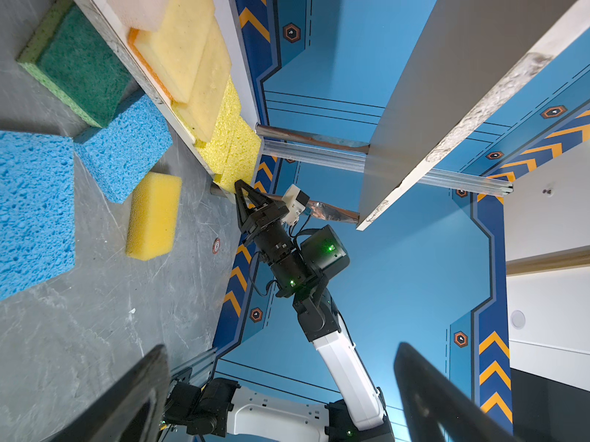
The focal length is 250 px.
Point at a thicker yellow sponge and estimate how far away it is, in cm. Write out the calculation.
Location: (214, 149)
Endpoints: (207, 164), (231, 79)
Size in pixels = √((231 − 207)² + (164 − 79)²) = 88 px
Real size ≈ 12.6 cm
Depth = focal length × real size ÷ size in pixels = 250 × 12.6 ÷ 88 = 35.8 cm
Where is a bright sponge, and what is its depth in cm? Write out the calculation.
Location: (10, 169)
Endpoints: (8, 131), (15, 292)
Size in pixels = √((15 − 8)² + (292 − 131)²) = 161 px
Real size ≈ 11.8 cm
Depth = focal length × real size ÷ size in pixels = 250 × 11.8 ÷ 161 = 18.3 cm
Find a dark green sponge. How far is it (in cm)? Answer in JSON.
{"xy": [67, 57], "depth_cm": 20.0}
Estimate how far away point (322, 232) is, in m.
0.41
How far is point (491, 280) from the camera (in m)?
0.85
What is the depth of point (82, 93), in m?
0.22
